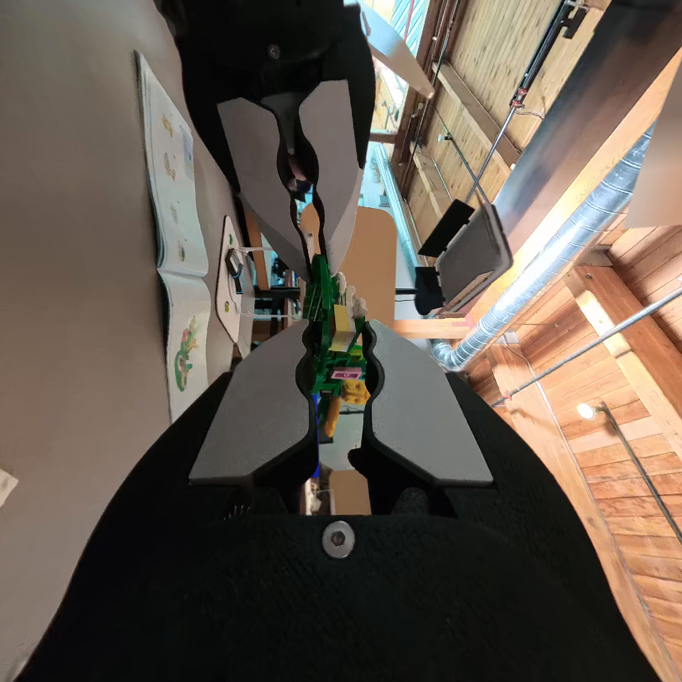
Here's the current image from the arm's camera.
Behind the point at (7,650), at a greater camera distance, sits the point at (580,512), by 2376 mm.
From where the picture was taken, the point at (39,9) is about 165 mm away.
Of the point at (58,252) and the point at (624,458), nearest the camera position is the point at (58,252).
A string stretched from the point at (417,371) to the point at (58,252) would measure 223 mm.
The point at (61,482) has a depth from the camera of 175 mm.
